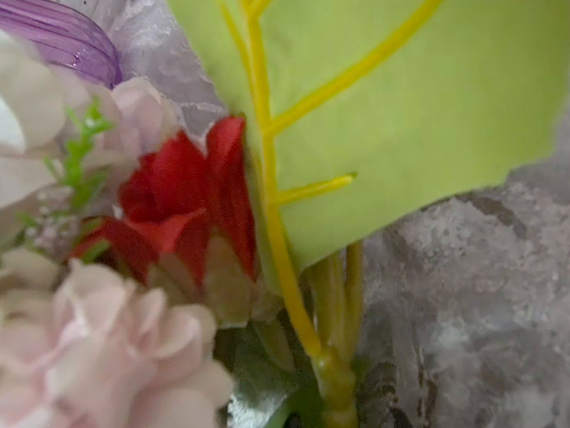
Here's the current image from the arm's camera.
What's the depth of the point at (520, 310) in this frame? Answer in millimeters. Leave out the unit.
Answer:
79
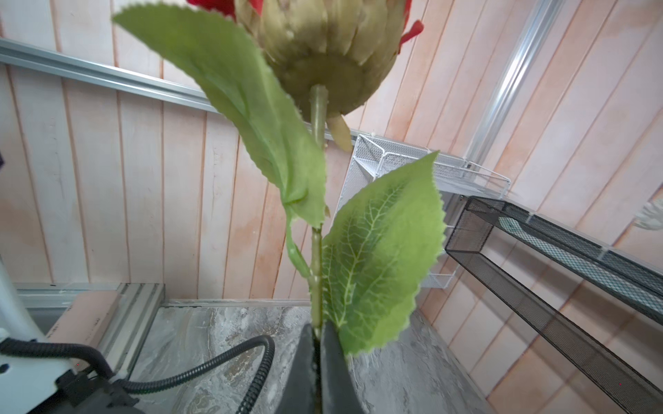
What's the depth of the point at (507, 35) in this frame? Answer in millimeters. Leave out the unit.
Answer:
539
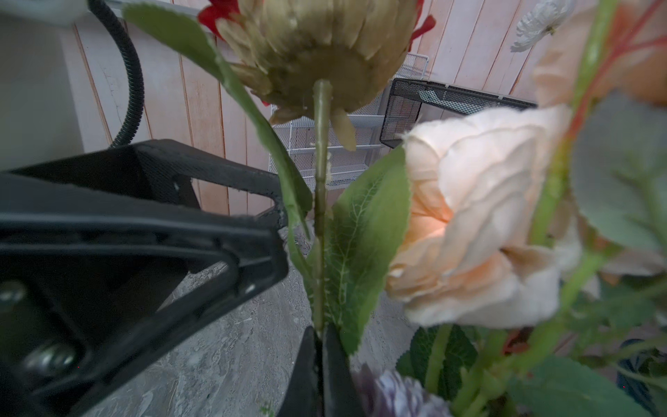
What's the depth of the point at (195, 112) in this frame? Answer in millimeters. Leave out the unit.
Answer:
493
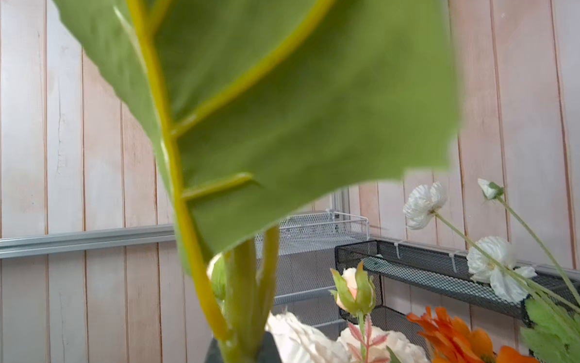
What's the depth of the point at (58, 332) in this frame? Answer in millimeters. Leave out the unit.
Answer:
567
